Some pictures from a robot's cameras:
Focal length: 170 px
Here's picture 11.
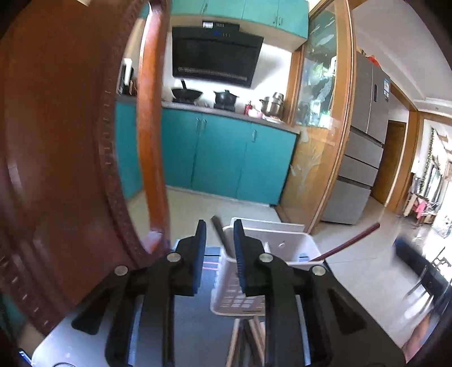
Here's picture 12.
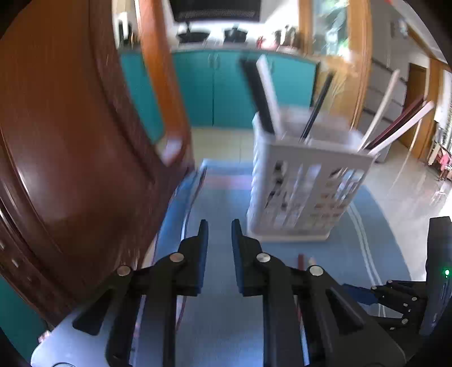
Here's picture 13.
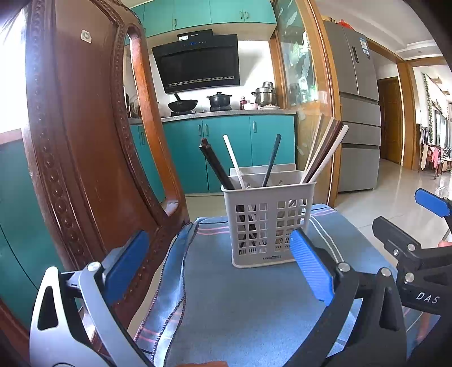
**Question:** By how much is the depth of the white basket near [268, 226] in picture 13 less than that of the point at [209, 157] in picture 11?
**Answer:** 1.29 m

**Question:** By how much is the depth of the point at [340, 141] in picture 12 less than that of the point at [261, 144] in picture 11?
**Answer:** 1.32 m

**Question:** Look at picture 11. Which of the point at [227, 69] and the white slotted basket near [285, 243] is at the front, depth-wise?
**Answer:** the white slotted basket near [285, 243]

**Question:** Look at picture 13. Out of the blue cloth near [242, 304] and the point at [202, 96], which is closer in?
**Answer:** the blue cloth near [242, 304]

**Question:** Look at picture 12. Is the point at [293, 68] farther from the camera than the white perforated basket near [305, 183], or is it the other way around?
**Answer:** the point at [293, 68]

